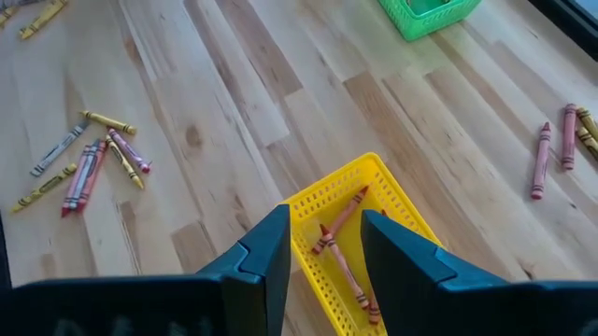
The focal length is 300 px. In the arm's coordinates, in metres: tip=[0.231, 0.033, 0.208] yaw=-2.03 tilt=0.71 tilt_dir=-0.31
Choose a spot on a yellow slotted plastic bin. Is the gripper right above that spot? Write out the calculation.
Yellow slotted plastic bin: pixel (320, 201)
Spot straight below the gripper: (343, 256)
Offset right in the image ≈ -0.020 m
Offset up in the image ≈ 0.055 m
Image right, in the arm's axes = (cos(yaw), sin(yaw)) = (cos(-2.03), sin(-2.03)) = (-0.443, -0.896)
Image up, in the arm's axes = (-sin(yaw), cos(yaw)) = (0.896, -0.443)
Move = offset right · image right + offset up · image up = -0.020 · (-0.443, -0.896) + 0.055 · (0.896, -0.443) = (0.058, -0.006) m
New position = tip + move = (0.231, 0.033) + (0.058, -0.006) = (0.289, 0.027) m
Length of the move = √(0.058² + (-0.006)²) = 0.058 m
Lined up (within 0.02 m)? 0.058 ≥ 0.02, so no
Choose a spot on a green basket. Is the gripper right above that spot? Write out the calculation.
Green basket: pixel (416, 24)
Spot straight below the gripper: (343, 256)
Offset right in the image ≈ 0.095 m
Offset up in the image ≈ 0.256 m
Image right, in the arm's axes = (cos(yaw), sin(yaw)) = (cos(-2.03), sin(-2.03)) = (-0.443, -0.896)
Image up, in the arm's axes = (-sin(yaw), cos(yaw)) = (0.896, -0.443)
Move = offset right · image right + offset up · image up = 0.095 · (-0.443, -0.896) + 0.256 · (0.896, -0.443) = (0.187, -0.199) m
New position = tip + move = (0.231, 0.033) + (0.187, -0.199) = (0.418, -0.166) m
Length of the move = √(0.187² + (-0.199)²) = 0.273 m
Lined up (within 0.02 m)? 0.273 ≥ 0.02, so no
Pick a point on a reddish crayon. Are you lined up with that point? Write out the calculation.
Reddish crayon: pixel (545, 134)
Spot straight below the gripper: (343, 256)
Offset right in the image ≈ 0.228 m
Offset up in the image ≈ 0.128 m
Image right, in the arm's axes = (cos(yaw), sin(yaw)) = (cos(-2.03), sin(-2.03)) = (-0.443, -0.896)
Image up, in the arm's axes = (-sin(yaw), cos(yaw)) = (0.896, -0.443)
Move = offset right · image right + offset up · image up = 0.228 · (-0.443, -0.896) + 0.128 · (0.896, -0.443) = (0.014, -0.261) m
New position = tip + move = (0.231, 0.033) + (0.014, -0.261) = (0.245, -0.228) m
Length of the move = √(0.014² + (-0.261)²) = 0.261 m
Lined up (within 0.02 m)? 0.261 ≥ 0.02, so no
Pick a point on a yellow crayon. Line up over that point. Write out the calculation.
Yellow crayon: pixel (52, 182)
Spot straight below the gripper: (343, 256)
Offset right in the image ≈ -0.353 m
Offset up in the image ≈ 0.090 m
Image right, in the arm's axes = (cos(yaw), sin(yaw)) = (cos(-2.03), sin(-2.03)) = (-0.443, -0.896)
Image up, in the arm's axes = (-sin(yaw), cos(yaw)) = (0.896, -0.443)
Move = offset right · image right + offset up · image up = -0.353 · (-0.443, -0.896) + 0.090 · (0.896, -0.443) = (0.237, 0.276) m
New position = tip + move = (0.231, 0.033) + (0.237, 0.276) = (0.468, 0.309) m
Length of the move = √(0.237² + 0.276²) = 0.364 m
Lined up before moving (within 0.02 m)? 0.364 ≥ 0.02, so no
